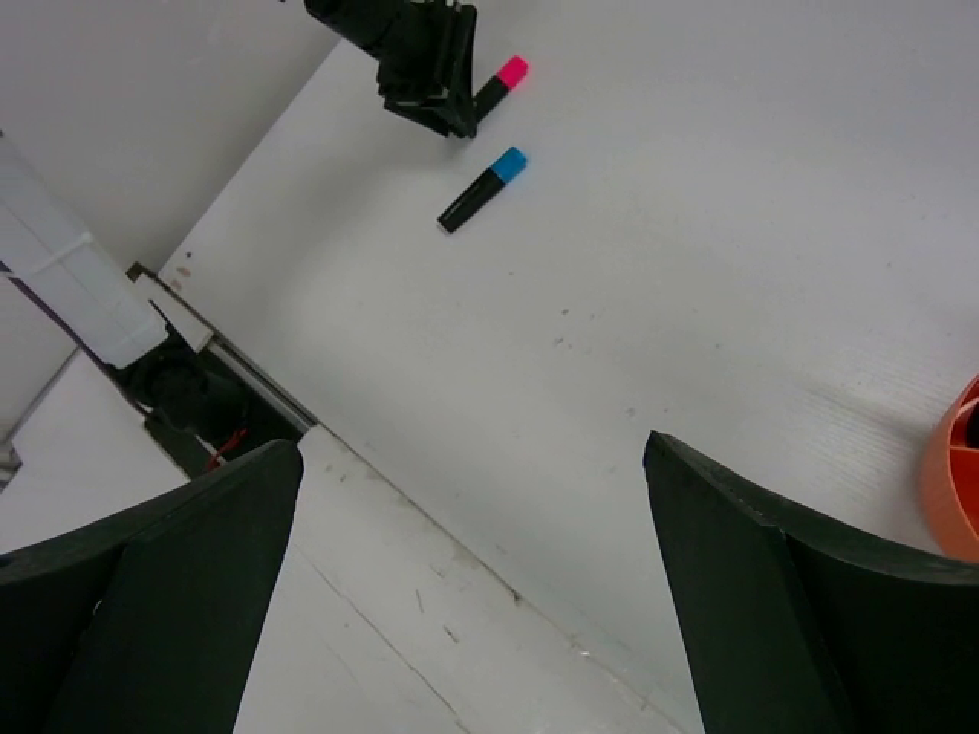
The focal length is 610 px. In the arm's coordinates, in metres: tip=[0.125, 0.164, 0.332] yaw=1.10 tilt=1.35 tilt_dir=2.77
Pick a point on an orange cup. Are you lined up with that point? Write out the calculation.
Orange cup: at (950, 465)
Where the gripper would land if it went straight down: (664, 585)
Gap right in the picture ~ 0.158 m
Gap up in the picture ~ 0.039 m
Picture right, in the arm's axes = (cos(yaw), sin(yaw)) = (cos(1.10), sin(1.10)) = (0.454, 0.891)
Picture up, in the arm's axes = (-sin(yaw), cos(yaw)) = (-0.891, 0.454)
Move = gap right * picture right + gap up * picture up = 0.158 * (0.454, 0.891) + 0.039 * (-0.891, 0.454) = (0.037, 0.158) m
Goal = tip + move = (0.125, 0.164) + (0.037, 0.158) = (0.162, 0.322) m
Length of the move = sqrt(0.037**2 + 0.158**2) = 0.162 m
Lined up (within 0.02 m)? 0.162 >= 0.02, so no
